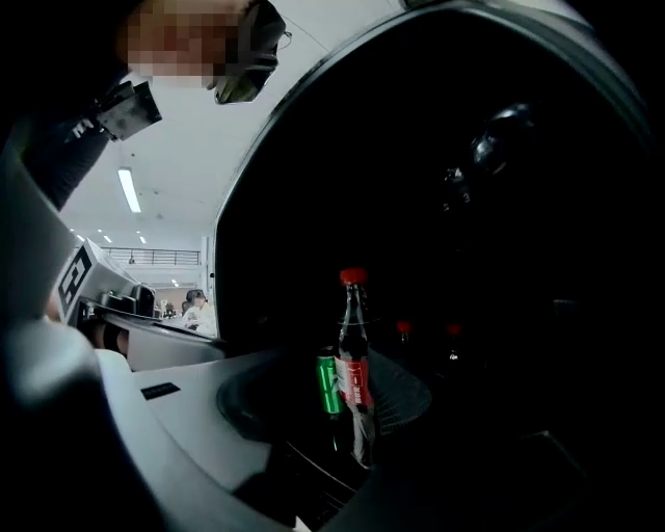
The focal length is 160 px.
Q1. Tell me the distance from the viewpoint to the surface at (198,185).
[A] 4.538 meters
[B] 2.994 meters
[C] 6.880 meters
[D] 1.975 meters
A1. D

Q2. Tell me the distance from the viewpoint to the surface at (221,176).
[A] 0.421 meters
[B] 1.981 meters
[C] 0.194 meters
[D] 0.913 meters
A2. B

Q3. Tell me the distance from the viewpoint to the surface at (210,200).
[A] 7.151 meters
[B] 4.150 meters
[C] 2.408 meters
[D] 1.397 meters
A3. C

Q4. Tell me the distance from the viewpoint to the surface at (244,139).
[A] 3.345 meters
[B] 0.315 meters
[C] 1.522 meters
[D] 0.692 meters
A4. C

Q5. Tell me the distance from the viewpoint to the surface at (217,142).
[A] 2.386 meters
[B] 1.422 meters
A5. B

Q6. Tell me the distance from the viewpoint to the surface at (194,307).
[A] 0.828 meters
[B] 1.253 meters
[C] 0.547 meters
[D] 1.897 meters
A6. D

